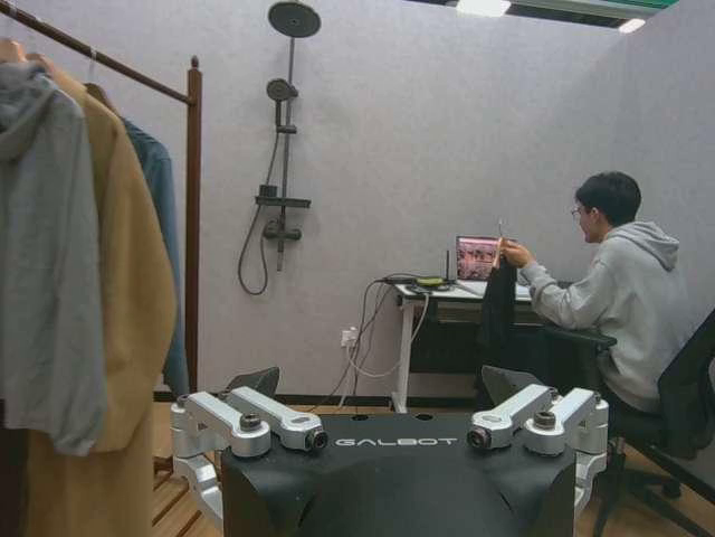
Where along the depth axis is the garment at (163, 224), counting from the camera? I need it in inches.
38.9 inches

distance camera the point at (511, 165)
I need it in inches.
94.3 inches

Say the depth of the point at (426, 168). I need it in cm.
234.7 centimeters

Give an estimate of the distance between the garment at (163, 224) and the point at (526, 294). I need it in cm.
162.2 centimeters

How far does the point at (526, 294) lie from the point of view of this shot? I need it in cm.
204.5 centimeters

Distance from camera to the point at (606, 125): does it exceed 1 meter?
yes

